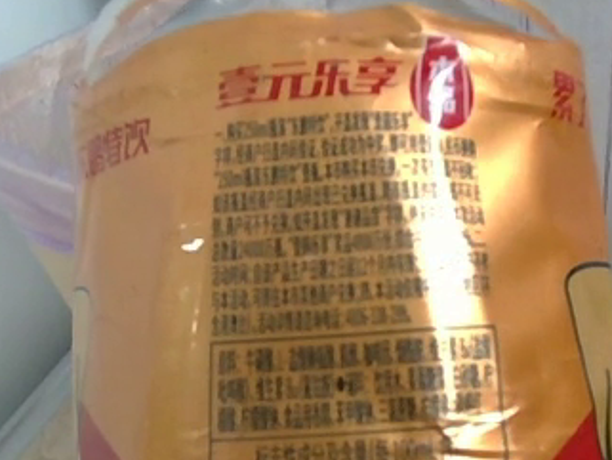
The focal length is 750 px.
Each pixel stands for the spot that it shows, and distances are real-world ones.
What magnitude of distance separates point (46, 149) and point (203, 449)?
46.9 cm

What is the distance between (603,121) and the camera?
2.168 feet

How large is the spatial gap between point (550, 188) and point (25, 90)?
471 mm

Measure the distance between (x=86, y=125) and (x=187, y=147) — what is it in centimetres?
1.5

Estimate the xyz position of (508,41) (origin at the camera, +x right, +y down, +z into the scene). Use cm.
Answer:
(1.8, -1.6, 6.6)

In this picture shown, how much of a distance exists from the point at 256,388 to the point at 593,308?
30 mm

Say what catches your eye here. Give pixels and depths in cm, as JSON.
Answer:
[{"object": "orange-labelled bottle", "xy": [346, 373], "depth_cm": 5.7}]

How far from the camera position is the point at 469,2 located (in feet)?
0.221

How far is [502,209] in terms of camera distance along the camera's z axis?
6.1 centimetres

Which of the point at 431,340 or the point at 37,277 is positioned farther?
the point at 37,277

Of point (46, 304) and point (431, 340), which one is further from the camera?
point (46, 304)

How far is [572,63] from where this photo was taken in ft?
0.234

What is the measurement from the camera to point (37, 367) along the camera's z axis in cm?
77.3

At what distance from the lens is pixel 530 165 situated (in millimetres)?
63

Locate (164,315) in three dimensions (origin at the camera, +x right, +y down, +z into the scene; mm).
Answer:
(-12, 7, 62)

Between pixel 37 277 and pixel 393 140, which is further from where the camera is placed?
pixel 37 277

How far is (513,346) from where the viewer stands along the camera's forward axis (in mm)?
58

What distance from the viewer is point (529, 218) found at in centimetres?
6.1
